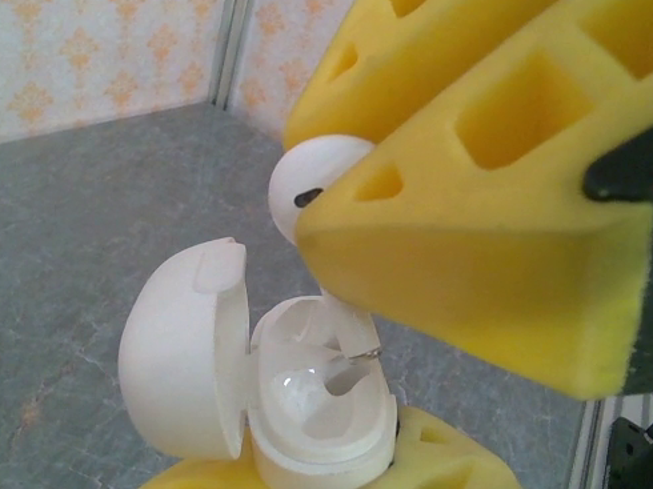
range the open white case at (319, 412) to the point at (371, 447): 0.9 cm
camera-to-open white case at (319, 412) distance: 7.3 cm
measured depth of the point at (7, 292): 44.3 cm
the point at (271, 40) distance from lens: 86.0 cm
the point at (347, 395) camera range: 7.6 cm
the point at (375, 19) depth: 7.0 cm
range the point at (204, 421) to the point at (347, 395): 2.3 cm
